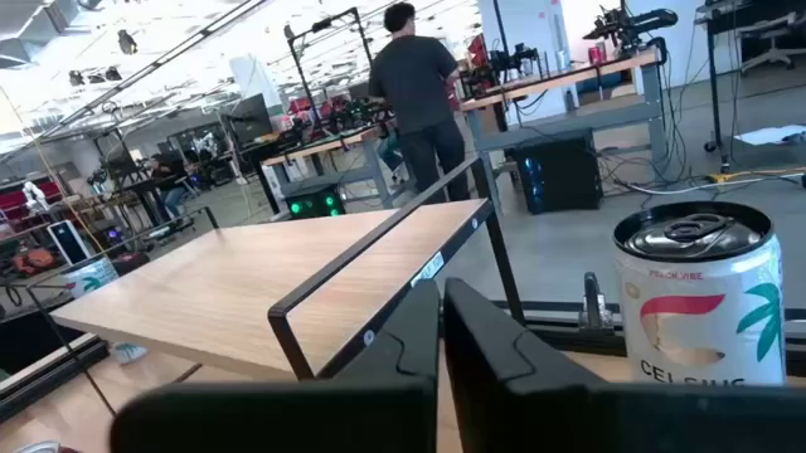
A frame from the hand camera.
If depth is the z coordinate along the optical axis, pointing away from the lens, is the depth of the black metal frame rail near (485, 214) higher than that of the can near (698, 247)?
Yes
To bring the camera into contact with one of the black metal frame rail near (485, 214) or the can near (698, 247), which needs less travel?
The can
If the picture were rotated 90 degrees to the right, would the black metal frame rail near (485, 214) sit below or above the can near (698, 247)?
Above
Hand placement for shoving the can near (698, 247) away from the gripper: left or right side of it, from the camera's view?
Left
